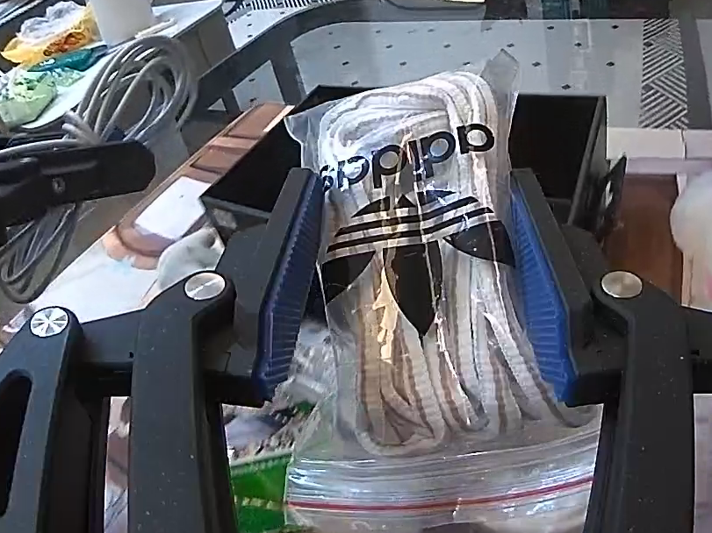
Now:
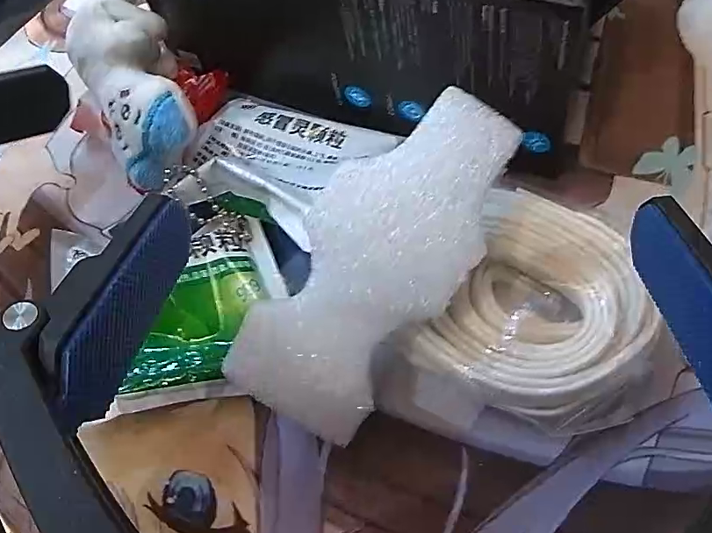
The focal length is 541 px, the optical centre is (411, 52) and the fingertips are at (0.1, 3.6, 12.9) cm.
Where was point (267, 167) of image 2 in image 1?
[333, 380]
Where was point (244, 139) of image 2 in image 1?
[314, 357]
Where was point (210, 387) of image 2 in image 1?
out of view
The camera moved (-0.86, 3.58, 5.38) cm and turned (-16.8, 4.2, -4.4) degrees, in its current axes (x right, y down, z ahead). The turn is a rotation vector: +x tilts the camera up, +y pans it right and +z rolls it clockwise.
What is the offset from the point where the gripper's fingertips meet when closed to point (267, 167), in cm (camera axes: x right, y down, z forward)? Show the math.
Same point in image 1: (333, 380)
Lens distortion: too large to triangulate
Depth ≈ 17.6 cm
Right of the camera ≈ -4.9 cm
Down from the camera ≈ 3.9 cm
Offset = (right, down, depth) − fingertips = (-4.9, 3.9, 17.6) − (0.1, 3.6, 12.9) = (-5.0, 0.3, 4.7) cm
Would closing now pinch that exact spot? no
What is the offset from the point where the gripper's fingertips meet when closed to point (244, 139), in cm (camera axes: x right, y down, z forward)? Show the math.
Same point in image 1: (314, 357)
Lens distortion: too large to triangulate
Depth ≈ 18.5 cm
Right of the camera ≈ -6.0 cm
Down from the camera ≈ 3.1 cm
Offset = (right, down, depth) − fingertips = (-6.0, 3.1, 18.5) − (0.1, 3.6, 12.9) = (-6.1, -0.5, 5.6) cm
Would closing now pinch that exact spot? no
